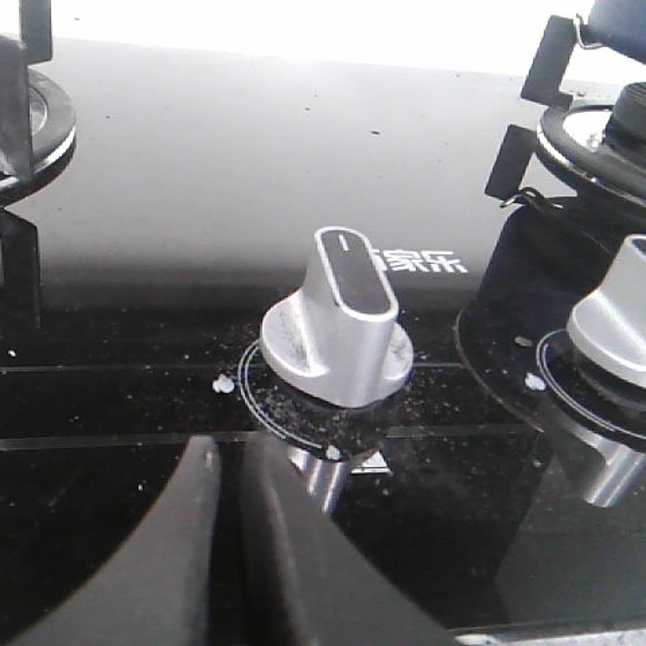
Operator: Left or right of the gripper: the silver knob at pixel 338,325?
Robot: Right.
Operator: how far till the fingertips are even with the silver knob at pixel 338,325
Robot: 2.1 inches.
